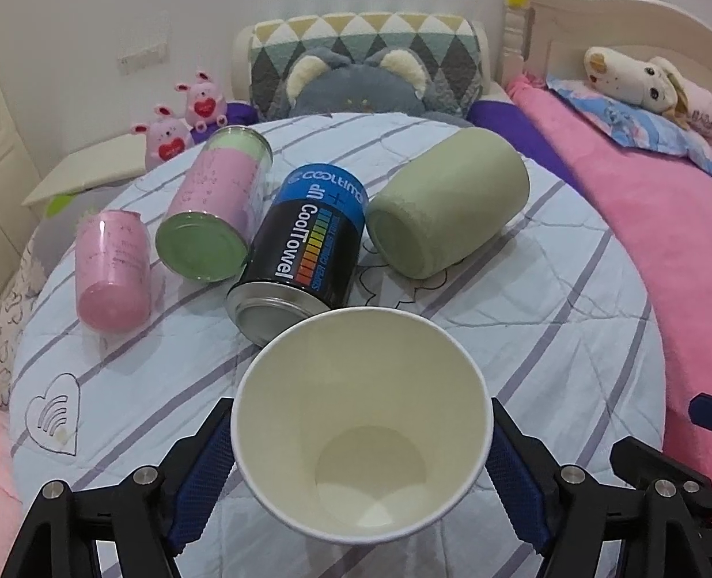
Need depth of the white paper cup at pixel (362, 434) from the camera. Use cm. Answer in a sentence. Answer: From the lens, the white paper cup at pixel (362, 434) is about 15.7 centimeters away.
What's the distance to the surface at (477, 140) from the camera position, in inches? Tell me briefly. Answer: The surface at (477, 140) is at a depth of 8.5 inches.
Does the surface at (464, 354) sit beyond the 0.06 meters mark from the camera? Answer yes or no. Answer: yes
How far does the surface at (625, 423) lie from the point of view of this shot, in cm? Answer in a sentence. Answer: From the viewpoint of this photo, the surface at (625, 423) is 15.2 centimeters away.
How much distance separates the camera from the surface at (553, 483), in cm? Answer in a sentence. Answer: The surface at (553, 483) lies at roughly 6.6 centimeters from the camera.
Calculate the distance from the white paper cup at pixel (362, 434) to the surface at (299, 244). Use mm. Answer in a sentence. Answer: distance from the white paper cup at pixel (362, 434) to the surface at (299, 244) is roughly 97 millimeters
